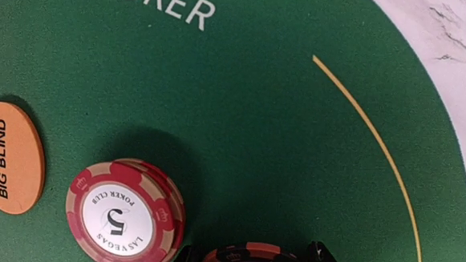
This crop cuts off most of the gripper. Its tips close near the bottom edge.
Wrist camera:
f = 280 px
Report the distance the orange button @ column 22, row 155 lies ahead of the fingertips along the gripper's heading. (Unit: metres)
0.009 m
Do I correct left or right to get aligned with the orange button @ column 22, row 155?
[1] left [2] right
[1]
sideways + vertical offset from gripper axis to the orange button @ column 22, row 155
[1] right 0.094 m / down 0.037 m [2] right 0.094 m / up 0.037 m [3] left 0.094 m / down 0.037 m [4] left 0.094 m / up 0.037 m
[4]
